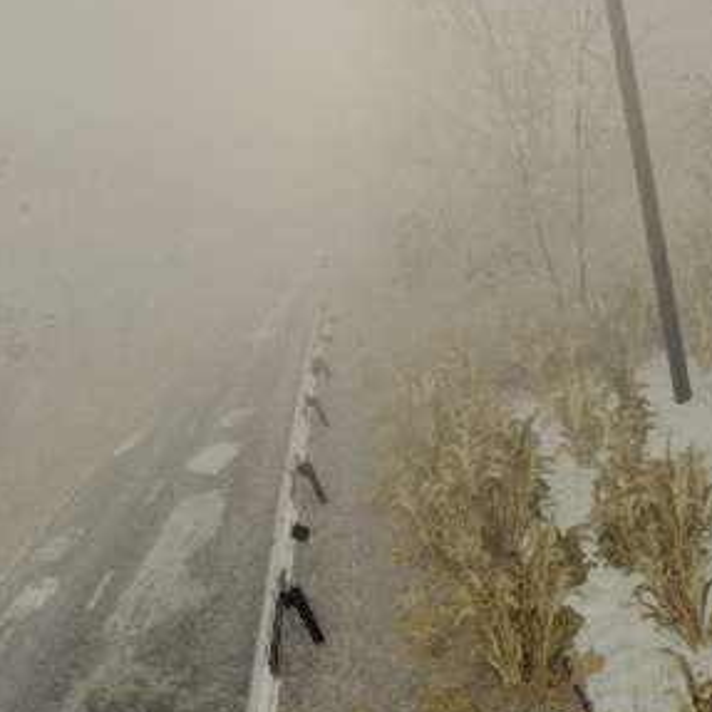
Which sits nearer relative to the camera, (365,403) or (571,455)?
(571,455)

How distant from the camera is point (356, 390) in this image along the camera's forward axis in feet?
73.5

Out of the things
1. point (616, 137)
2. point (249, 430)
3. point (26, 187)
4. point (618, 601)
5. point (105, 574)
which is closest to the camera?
point (618, 601)

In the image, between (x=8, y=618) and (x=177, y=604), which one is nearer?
(x=177, y=604)

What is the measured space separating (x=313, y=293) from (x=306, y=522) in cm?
3072

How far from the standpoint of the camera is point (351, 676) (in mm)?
9515

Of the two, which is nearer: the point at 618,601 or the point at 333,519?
the point at 618,601

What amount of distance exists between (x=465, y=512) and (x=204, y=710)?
444 centimetres

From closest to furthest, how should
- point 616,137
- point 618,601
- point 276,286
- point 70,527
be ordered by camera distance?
point 618,601
point 70,527
point 616,137
point 276,286

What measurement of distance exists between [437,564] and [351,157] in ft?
97.7

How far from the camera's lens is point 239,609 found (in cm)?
1204

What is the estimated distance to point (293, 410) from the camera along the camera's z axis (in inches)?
888

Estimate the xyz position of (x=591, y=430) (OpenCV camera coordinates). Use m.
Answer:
(3.97, 1.30, 13.12)

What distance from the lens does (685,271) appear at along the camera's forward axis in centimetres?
1746

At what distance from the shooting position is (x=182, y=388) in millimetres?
32375

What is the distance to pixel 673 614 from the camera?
26.3ft

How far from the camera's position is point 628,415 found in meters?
12.2

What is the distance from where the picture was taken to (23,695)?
1180 centimetres

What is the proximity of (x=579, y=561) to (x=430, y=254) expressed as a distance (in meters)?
25.1
